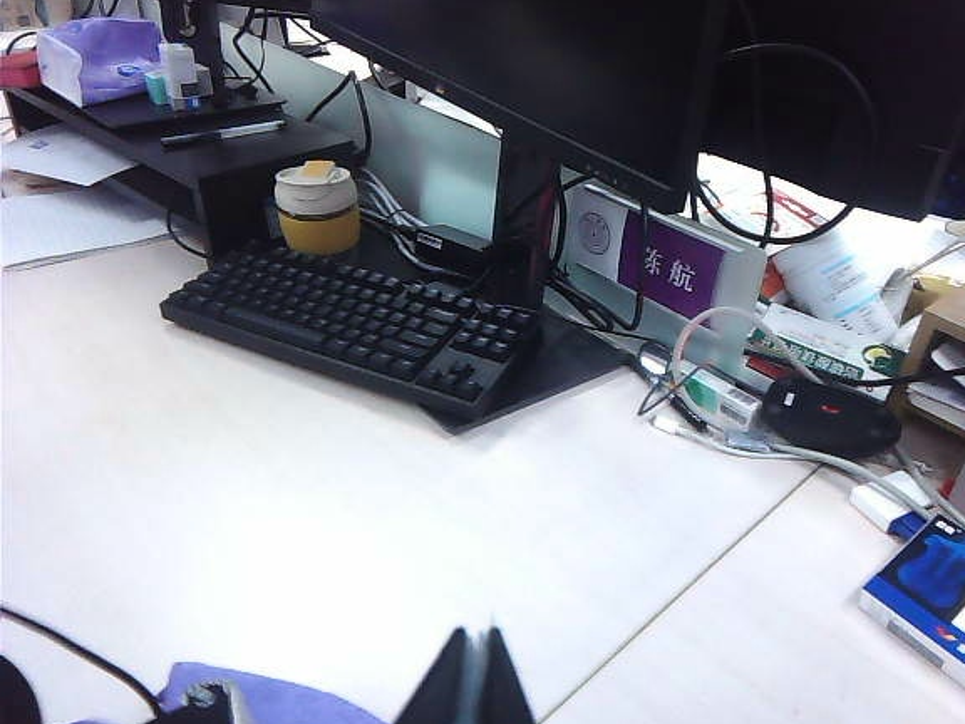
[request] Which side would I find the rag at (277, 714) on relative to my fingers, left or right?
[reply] left
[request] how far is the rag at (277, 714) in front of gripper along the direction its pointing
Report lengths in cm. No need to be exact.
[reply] 17 centimeters
